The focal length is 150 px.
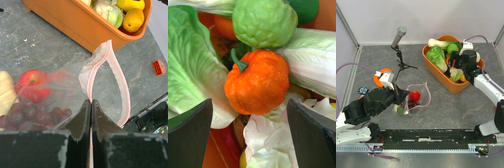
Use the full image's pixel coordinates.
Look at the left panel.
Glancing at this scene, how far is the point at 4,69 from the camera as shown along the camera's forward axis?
395mm

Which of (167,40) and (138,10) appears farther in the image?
(167,40)

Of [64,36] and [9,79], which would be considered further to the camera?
[64,36]

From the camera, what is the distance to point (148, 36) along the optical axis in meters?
0.72

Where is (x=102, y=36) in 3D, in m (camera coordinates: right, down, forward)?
(0.050, -0.132, 0.415)

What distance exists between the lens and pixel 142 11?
48.3 cm

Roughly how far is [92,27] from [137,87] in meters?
0.30

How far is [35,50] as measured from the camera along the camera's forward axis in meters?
0.45

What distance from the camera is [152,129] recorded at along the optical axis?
1.739 feet

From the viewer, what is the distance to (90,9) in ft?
1.16

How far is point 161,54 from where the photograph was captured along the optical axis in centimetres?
72.2

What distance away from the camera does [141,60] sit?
0.64 m

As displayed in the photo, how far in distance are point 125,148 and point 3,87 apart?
35.1 centimetres

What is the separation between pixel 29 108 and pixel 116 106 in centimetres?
29.3

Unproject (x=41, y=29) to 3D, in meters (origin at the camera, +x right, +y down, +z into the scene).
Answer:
(-0.132, -0.167, 0.475)

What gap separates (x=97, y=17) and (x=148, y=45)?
432 mm

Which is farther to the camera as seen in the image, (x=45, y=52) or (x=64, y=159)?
(x=45, y=52)
